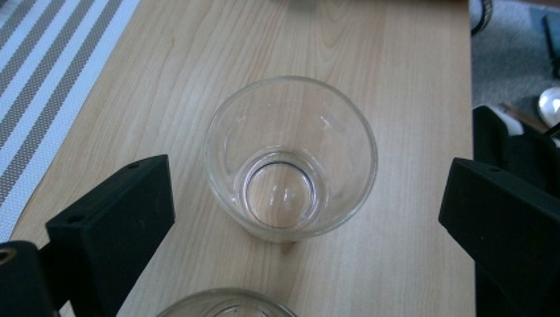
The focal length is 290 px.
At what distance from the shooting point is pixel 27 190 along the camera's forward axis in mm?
190

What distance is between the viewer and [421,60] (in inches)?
9.75

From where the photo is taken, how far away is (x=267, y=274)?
0.182 meters

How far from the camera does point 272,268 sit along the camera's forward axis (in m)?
0.183

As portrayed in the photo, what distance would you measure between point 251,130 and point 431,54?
0.607 feet

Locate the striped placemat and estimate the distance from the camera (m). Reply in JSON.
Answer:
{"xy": [41, 79], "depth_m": 0.219}

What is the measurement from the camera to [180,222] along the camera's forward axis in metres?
0.189

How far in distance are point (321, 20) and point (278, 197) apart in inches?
6.56

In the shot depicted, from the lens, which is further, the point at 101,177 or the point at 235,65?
the point at 235,65

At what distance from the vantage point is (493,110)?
0.283 metres

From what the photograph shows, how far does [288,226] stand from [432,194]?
10.7 cm

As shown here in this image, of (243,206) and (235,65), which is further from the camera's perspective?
(235,65)

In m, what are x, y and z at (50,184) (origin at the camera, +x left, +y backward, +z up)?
(0.156, -0.193, -0.017)

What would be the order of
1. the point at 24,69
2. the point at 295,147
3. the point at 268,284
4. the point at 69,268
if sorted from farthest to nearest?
1. the point at 24,69
2. the point at 295,147
3. the point at 268,284
4. the point at 69,268

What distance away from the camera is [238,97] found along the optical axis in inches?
5.30

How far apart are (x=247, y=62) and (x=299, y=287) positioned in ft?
0.571

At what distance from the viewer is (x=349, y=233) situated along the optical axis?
0.194 meters

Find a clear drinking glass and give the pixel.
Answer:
(291,159)

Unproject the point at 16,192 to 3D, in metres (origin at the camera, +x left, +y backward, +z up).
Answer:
(0.175, -0.189, -0.022)
